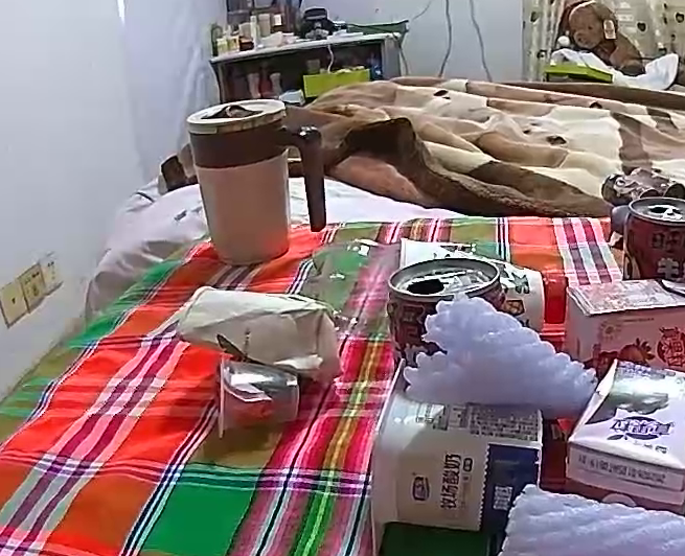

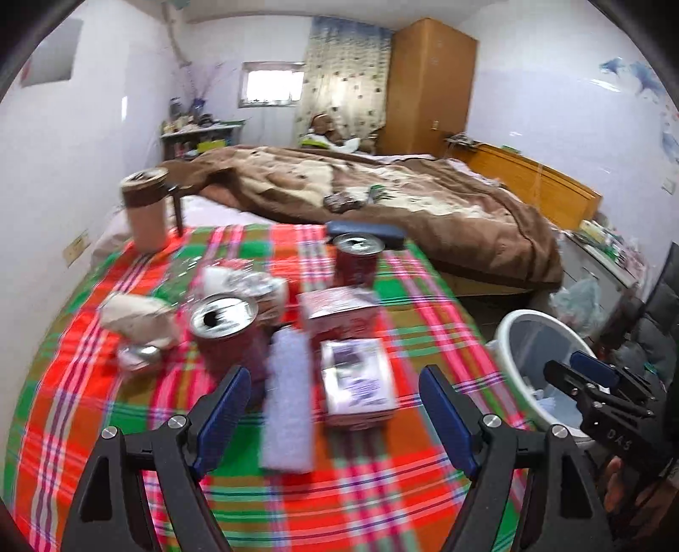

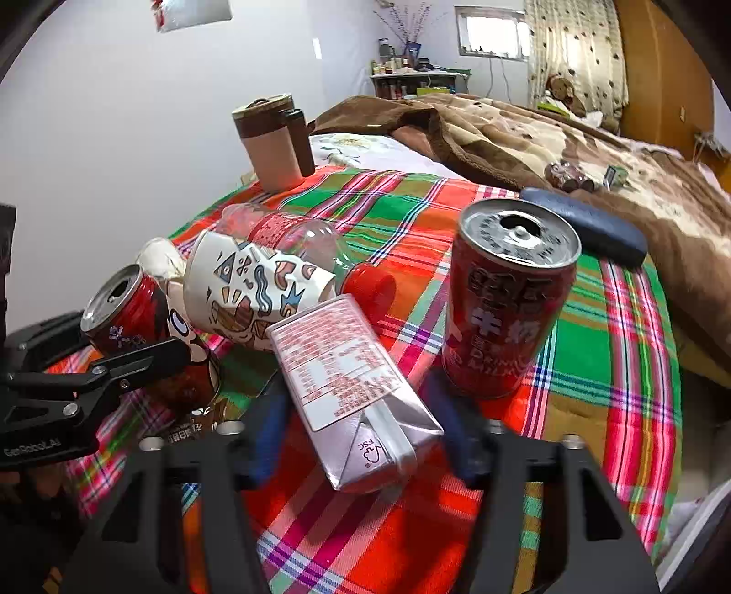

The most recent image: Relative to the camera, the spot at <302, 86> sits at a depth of 1273 mm.
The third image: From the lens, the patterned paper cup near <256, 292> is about 127 mm away.
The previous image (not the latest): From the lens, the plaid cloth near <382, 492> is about 149 mm away.
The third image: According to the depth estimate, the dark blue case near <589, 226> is 183 mm from the camera.
